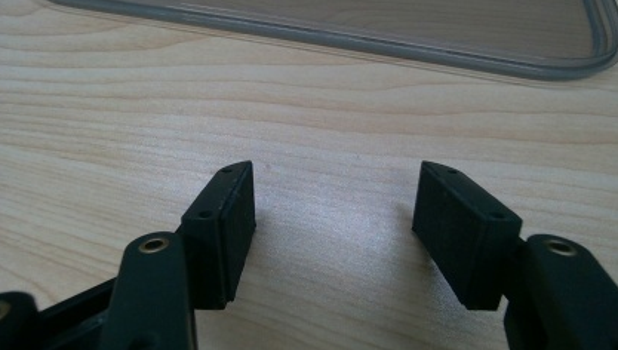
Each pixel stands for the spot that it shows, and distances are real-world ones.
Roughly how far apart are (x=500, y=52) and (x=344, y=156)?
0.322 feet

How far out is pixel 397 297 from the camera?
0.329 feet

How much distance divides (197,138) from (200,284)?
0.073 meters

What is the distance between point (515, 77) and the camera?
0.146 metres

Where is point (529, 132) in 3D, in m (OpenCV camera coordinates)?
(0.091, -0.017, 0.131)

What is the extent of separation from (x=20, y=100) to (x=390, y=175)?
0.160 metres

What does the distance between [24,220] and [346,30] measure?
15.4cm

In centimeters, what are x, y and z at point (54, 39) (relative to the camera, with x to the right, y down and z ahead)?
(-12.5, -6.6, 15.7)

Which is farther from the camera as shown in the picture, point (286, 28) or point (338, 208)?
point (286, 28)

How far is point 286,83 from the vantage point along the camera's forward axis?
142mm

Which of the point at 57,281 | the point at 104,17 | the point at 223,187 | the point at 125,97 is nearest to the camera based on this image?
the point at 223,187

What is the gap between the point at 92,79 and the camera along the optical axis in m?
0.144

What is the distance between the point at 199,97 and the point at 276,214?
64 millimetres

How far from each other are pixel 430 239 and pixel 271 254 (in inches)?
1.98

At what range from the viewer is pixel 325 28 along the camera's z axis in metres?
0.158

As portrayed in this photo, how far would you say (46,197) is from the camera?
117 mm

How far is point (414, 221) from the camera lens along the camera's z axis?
0.354ft

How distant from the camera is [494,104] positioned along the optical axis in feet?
0.453

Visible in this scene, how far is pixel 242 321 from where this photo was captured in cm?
9.7

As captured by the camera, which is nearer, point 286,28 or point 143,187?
point 143,187

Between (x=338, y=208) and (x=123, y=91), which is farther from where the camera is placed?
(x=123, y=91)

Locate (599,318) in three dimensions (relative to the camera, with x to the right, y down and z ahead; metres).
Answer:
(0.043, 0.021, 0.048)

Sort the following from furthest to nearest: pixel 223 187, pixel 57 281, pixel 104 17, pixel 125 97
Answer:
pixel 104 17
pixel 125 97
pixel 57 281
pixel 223 187
